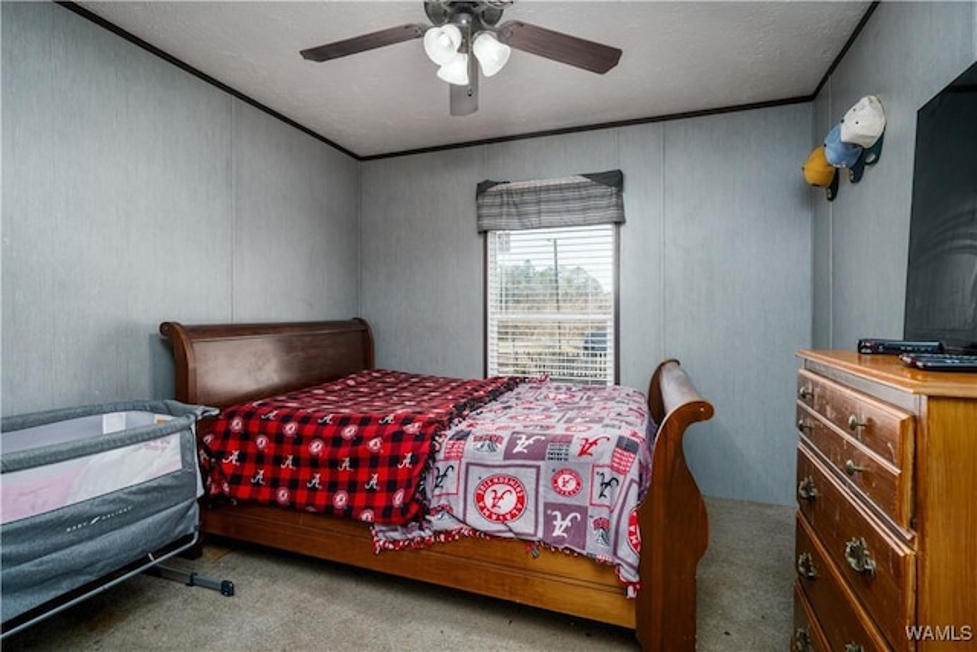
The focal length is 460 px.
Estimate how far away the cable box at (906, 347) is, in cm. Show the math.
Opposite edges: (856, 346), (944, 348)
Physical size ≈ 23.5 cm
Size in the image = √((944 - 856)² + (348 - 346)²) = 88 px
Distance from the camera = focal length · physical size / size in the image = 460 · 23.5 / 88 = 122.8 cm
